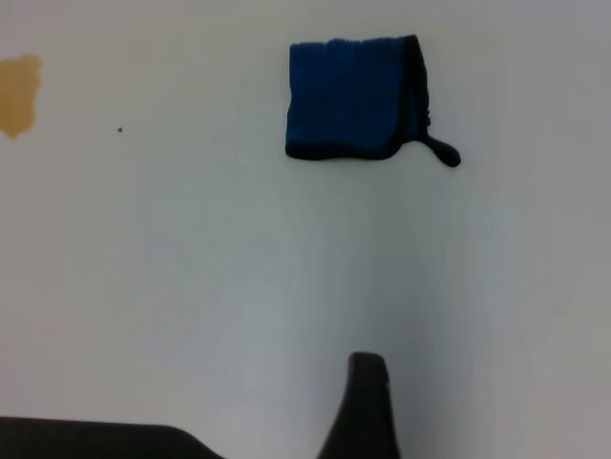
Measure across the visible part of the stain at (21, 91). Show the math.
Physical span ≈ 7.2 cm
Endpoints: (21, 56), (21, 133)
Span in the image = 133 − 56 = 77 px
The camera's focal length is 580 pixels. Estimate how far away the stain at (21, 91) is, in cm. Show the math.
Distance from the camera = focal length × physical span / span in the image = 580 × 7.2 / 77 = 54.2 cm
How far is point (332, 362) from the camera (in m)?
0.466
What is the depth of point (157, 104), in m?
0.513
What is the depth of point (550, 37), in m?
0.530
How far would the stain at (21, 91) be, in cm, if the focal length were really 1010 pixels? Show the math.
Distance from the camera = focal length × physical span / span in the image = 1010 × 7.2 / 77 = 94.4 cm
